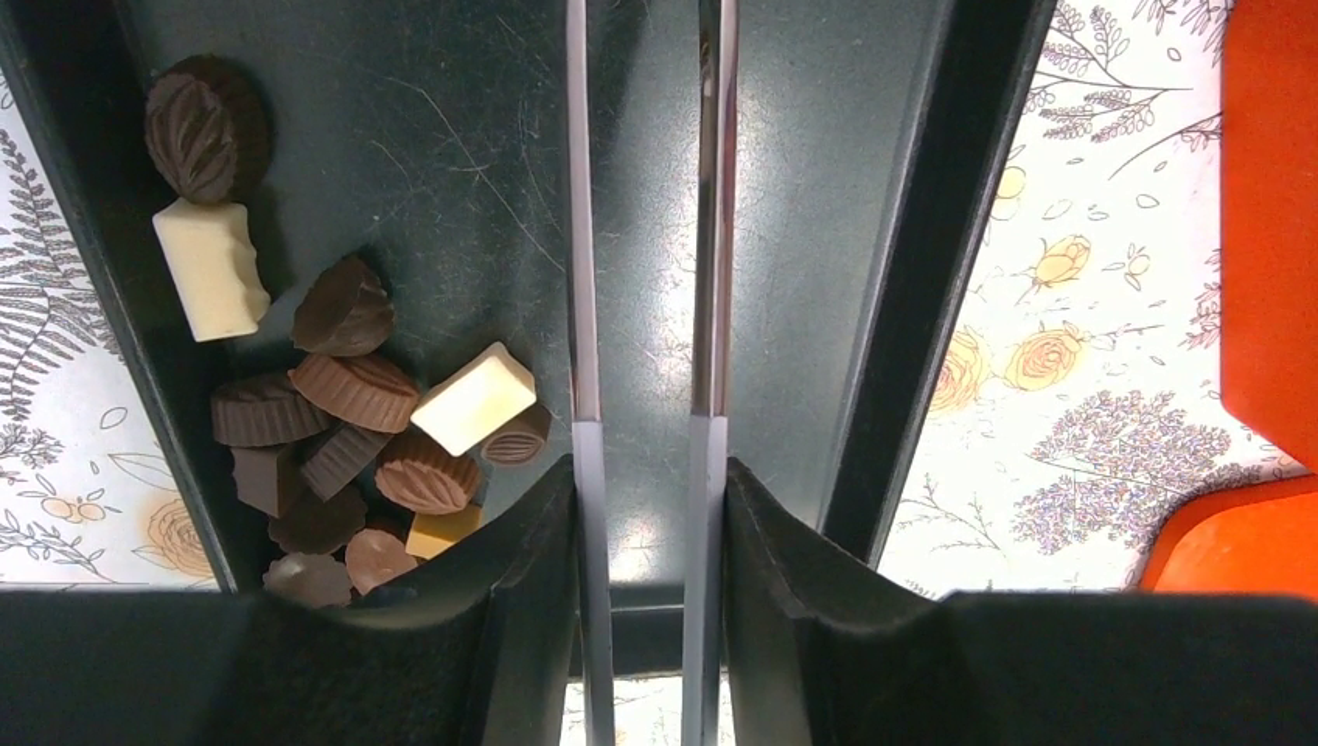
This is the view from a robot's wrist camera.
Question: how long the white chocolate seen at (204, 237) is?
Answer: 1.4 inches

